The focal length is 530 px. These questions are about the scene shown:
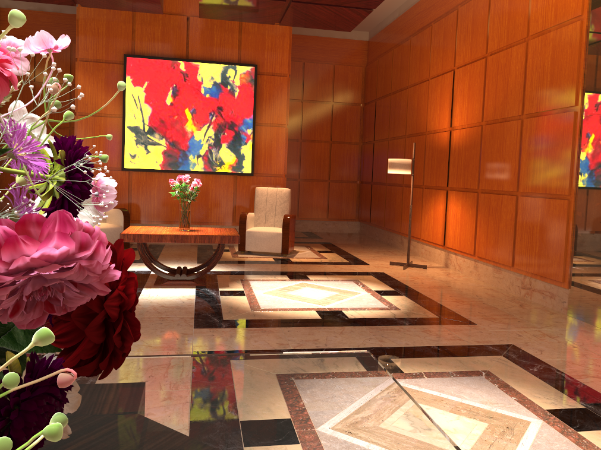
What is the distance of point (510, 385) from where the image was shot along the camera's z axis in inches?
122

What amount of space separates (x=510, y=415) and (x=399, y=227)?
6.15 m

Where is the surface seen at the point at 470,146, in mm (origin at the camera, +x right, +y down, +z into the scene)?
(2103, -975, 6485)

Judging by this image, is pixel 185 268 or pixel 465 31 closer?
pixel 185 268

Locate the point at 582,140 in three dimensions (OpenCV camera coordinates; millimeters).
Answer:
(2493, -748, 4627)

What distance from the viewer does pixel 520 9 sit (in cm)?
548

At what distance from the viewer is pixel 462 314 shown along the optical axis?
468cm

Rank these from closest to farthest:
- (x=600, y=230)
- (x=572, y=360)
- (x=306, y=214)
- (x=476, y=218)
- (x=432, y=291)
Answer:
(x=572, y=360) → (x=600, y=230) → (x=432, y=291) → (x=476, y=218) → (x=306, y=214)

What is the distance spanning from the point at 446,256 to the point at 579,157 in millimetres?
2766

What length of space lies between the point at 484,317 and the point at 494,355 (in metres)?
1.02

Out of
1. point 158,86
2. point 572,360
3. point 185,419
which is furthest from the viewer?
point 158,86

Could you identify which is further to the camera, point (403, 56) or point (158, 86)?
point (403, 56)

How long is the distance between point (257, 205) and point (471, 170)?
3.16 m

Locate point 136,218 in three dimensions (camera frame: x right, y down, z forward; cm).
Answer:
(-252, -10, 810)

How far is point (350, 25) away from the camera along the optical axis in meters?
7.25

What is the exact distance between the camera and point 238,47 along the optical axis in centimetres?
812

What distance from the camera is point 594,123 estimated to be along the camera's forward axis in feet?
14.7

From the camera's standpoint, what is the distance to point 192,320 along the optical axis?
4150 mm

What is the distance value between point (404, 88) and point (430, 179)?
1954 mm

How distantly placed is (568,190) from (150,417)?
471cm

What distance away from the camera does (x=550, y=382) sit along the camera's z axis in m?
3.18

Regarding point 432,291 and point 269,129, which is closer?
point 432,291

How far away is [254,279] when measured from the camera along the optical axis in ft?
19.1
